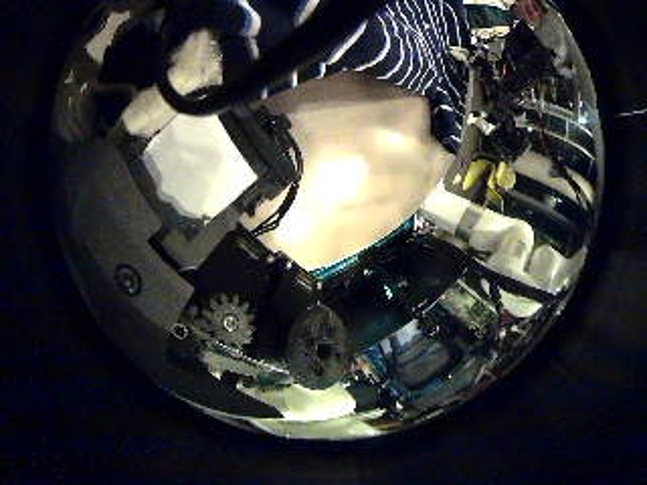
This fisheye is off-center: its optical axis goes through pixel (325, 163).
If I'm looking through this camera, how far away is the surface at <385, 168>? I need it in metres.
Approximately 0.212 m.

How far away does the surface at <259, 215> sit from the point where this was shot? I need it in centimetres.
Depth: 16.3 cm.

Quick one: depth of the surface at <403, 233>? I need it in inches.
Roughly 15.2 in from the viewpoint.

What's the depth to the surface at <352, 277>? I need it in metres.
Its depth is about 0.354 m.

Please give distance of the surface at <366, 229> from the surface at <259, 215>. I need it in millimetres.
approx 166 mm

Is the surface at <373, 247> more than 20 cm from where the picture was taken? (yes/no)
yes

